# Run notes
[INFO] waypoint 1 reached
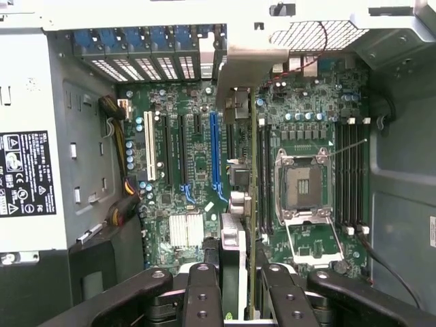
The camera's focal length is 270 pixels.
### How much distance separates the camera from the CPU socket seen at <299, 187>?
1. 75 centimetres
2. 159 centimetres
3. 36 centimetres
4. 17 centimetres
3. 36 centimetres

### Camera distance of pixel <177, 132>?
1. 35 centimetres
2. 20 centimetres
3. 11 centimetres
1. 35 centimetres

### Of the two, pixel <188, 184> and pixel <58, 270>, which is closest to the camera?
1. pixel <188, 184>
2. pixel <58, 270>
2. pixel <58, 270>

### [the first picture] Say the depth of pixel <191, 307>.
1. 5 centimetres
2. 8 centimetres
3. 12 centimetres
2. 8 centimetres

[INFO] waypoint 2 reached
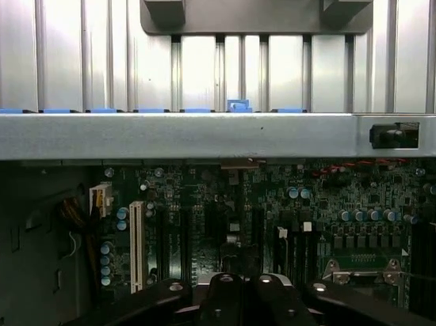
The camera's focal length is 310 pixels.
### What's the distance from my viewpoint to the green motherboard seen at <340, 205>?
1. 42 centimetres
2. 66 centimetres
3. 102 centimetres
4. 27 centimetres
4. 27 centimetres

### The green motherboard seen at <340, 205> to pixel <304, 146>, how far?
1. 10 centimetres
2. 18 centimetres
2. 18 centimetres

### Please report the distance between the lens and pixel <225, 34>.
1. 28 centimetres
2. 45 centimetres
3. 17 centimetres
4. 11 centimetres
1. 28 centimetres

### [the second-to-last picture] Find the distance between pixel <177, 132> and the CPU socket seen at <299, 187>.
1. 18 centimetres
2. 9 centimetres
1. 18 centimetres

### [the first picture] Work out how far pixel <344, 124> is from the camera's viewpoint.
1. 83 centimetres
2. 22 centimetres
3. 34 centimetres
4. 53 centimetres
3. 34 centimetres

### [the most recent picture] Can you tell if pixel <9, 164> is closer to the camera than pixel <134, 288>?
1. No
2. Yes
2. Yes

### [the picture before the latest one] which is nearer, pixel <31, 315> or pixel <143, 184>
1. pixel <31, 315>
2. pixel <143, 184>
1. pixel <31, 315>

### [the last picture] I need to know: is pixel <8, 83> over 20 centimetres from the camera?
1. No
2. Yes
2. Yes

